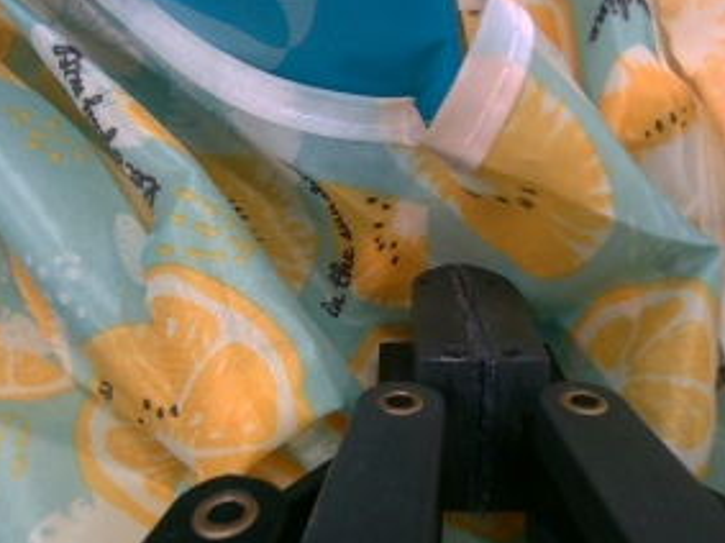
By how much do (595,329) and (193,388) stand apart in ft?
0.266

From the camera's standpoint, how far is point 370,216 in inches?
4.41

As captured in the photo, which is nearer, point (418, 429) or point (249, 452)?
point (418, 429)

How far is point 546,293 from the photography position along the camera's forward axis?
0.333 feet

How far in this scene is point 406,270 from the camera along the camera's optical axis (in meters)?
0.115

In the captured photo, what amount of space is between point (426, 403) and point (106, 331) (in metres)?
0.077

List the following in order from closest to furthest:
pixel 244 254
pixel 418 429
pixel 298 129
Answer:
pixel 418 429 < pixel 244 254 < pixel 298 129

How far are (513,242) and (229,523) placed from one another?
0.217ft

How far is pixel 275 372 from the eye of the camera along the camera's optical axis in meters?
0.098

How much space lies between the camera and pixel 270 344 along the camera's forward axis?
93 mm

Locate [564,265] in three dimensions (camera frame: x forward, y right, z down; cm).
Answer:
(11.5, 4.3, -0.1)

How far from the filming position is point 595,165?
104 mm

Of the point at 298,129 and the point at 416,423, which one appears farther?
the point at 298,129

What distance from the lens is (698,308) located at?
105mm

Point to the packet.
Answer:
[303,29]

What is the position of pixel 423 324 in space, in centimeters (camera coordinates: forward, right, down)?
(8.7, 1.0, 0.8)

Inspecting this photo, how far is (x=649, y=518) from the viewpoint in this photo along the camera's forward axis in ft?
0.162

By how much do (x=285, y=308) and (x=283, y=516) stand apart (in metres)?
0.040
